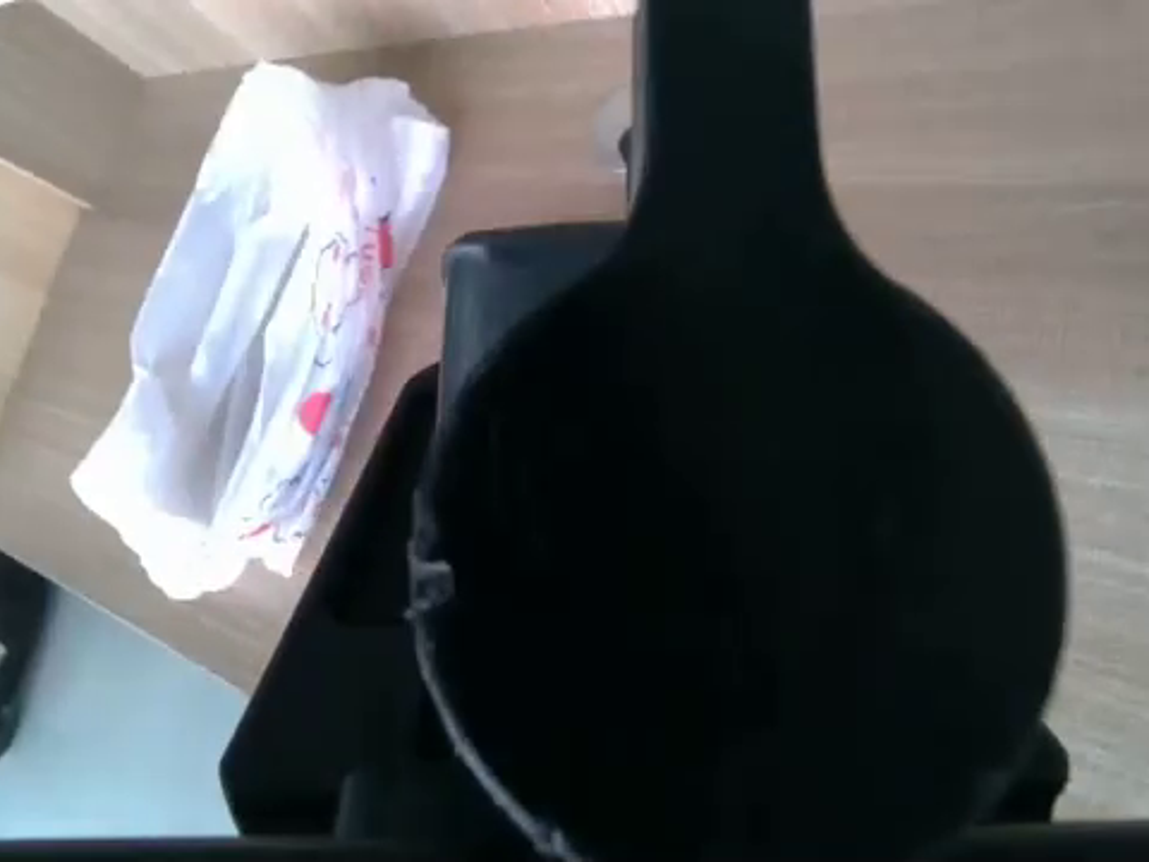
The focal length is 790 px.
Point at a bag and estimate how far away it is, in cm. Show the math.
Position in the image: (207, 470)
Edge pixels: (158, 586), (365, 80)
Size in the image = sqrt((365 - 158)^2 + (586 - 80)^2) = 547 px
Actual size: about 36.2 cm
Distance from the camera = focal length * actual size / size in the image = 790 * 36.2 / 547 = 52.3 cm
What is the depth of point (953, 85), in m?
0.37
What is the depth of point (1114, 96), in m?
0.34
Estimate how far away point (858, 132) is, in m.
0.39
